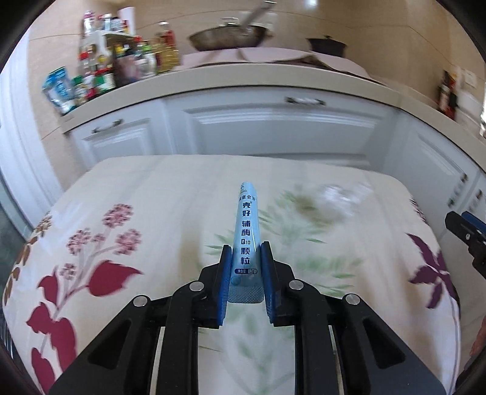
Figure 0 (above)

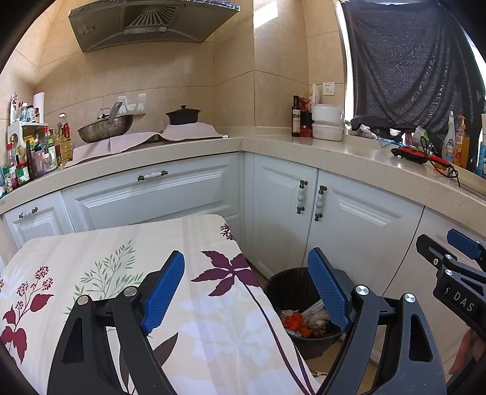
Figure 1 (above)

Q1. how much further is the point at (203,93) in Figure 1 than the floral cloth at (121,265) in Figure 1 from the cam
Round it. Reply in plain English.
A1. Approximately 81 cm.

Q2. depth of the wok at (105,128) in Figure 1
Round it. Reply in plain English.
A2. About 58 cm.

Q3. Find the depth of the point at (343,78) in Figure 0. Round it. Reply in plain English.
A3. 38 cm or so.

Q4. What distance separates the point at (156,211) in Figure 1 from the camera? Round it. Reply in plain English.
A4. Its depth is about 68 cm.

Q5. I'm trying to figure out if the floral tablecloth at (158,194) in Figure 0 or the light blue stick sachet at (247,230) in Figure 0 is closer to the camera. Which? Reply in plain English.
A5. That would be the light blue stick sachet.

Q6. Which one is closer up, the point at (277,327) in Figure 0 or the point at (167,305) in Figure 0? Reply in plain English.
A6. The point at (167,305) in Figure 0 is nearer.

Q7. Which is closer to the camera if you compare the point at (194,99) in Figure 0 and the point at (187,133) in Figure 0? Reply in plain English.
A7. The nearer one is the point at (194,99) in Figure 0.

